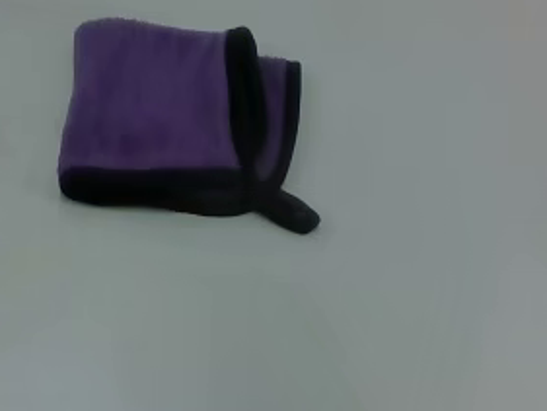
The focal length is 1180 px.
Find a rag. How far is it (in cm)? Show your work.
Pixel: (174, 119)
Endpoints: (69, 104), (297, 133)
Size in the image = √((297 - 69)² + (133 - 104)²) = 230 px
True size ≈ 11.6 cm
Depth = focal length · true size / size in the image = 1180 · 11.6 / 230 = 59.5 cm
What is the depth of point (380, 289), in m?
0.56
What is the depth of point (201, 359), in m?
0.54
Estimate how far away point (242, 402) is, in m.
0.52
